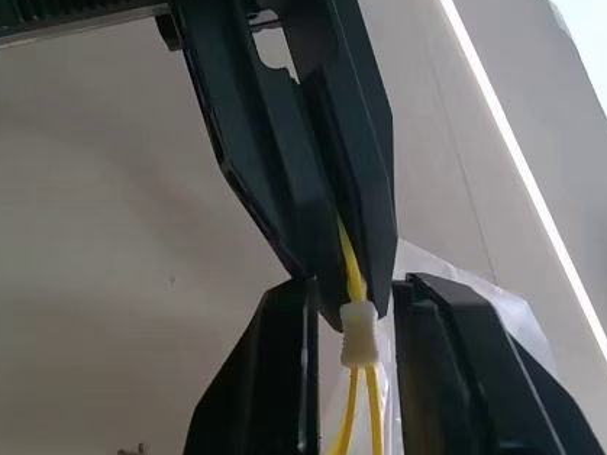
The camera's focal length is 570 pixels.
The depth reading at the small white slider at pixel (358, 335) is 0.098 m.
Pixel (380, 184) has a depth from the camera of 0.112 m.
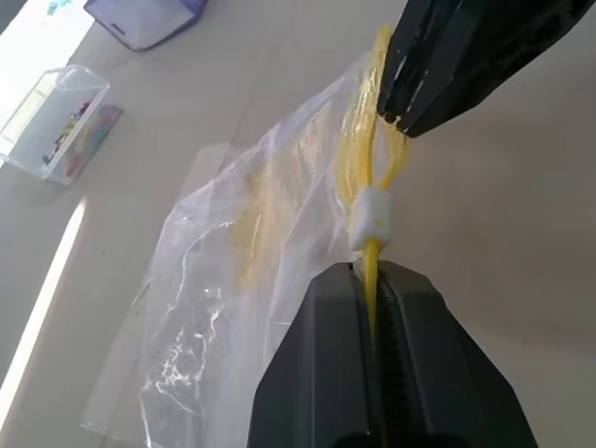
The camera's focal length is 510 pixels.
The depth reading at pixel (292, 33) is 0.334 m.
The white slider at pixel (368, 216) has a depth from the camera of 0.099 m.
